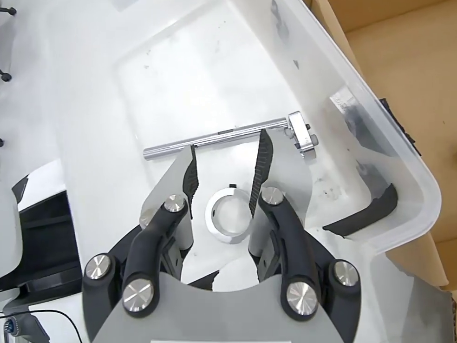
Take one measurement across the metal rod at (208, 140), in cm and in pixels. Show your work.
Real size ≈ 16.3 cm
Opposite edges: (143, 155), (287, 122)
Size in pixels = √((287 − 143)² + (155 − 122)²) = 148 px
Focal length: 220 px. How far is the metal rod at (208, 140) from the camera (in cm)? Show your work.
Distance = focal length × real size / size in pixels = 220 × 16.3 / 148 = 24.2 cm
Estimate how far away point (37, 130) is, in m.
1.280
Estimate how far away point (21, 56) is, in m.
1.486
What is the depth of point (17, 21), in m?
1.606
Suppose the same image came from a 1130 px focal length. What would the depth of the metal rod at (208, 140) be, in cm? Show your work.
Distance = focal length × real size / size in pixels = 1130 × 16.3 / 148 = 124.5 cm
